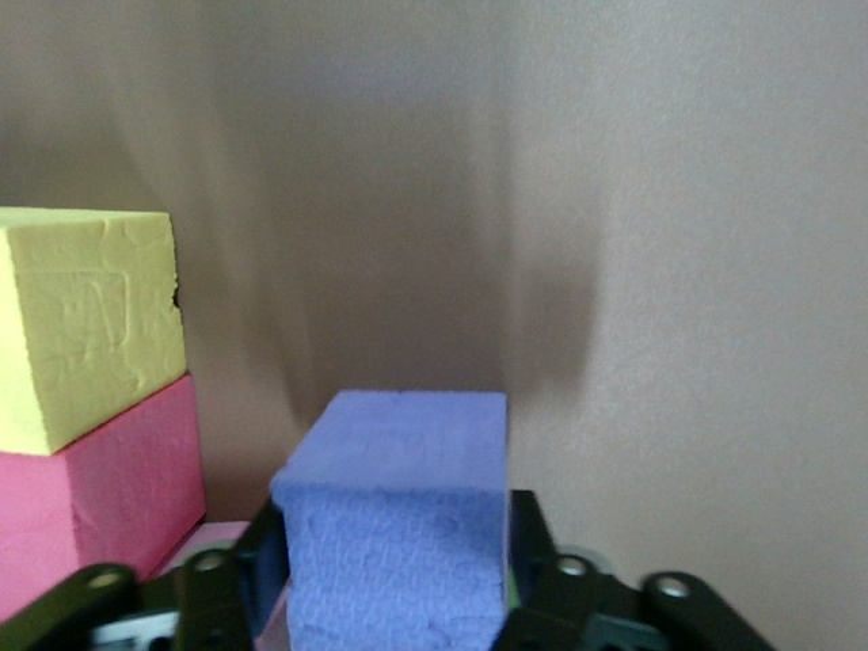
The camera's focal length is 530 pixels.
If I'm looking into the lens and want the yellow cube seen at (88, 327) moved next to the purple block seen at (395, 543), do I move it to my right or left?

left

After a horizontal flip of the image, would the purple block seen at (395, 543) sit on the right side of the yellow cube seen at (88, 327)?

no

